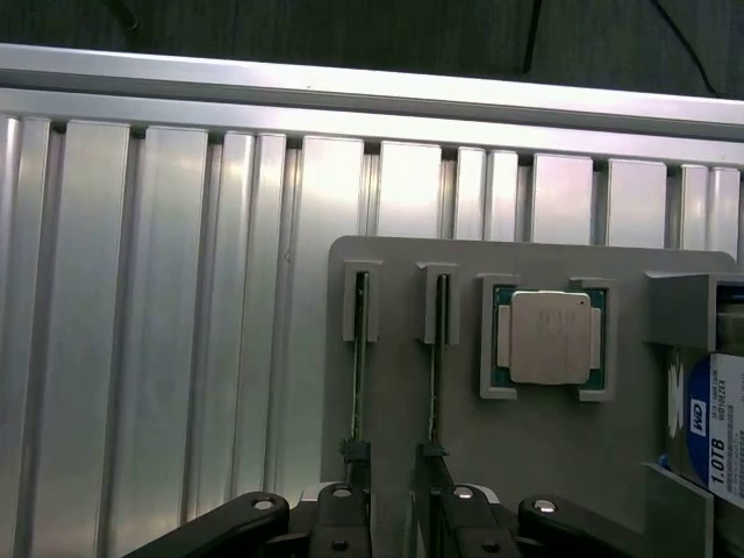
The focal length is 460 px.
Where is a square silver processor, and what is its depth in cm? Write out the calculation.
Position in the image: (549, 337)
Opposite edges: (550, 292), (550, 384)
Size in the image = 384 - 292 = 92 px
True size: about 4.2 cm
Depth = focal length * true size / size in the image = 460 * 4.2 / 92 = 21.0 cm
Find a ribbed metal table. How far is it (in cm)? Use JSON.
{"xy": [164, 326], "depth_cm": 22.9}
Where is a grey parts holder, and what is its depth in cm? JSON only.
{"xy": [523, 453], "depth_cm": 22.2}
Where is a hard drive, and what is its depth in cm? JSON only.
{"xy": [712, 435], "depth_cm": 19.2}
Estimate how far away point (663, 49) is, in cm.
113.8
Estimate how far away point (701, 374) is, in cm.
19.9
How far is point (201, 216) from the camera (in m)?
0.233
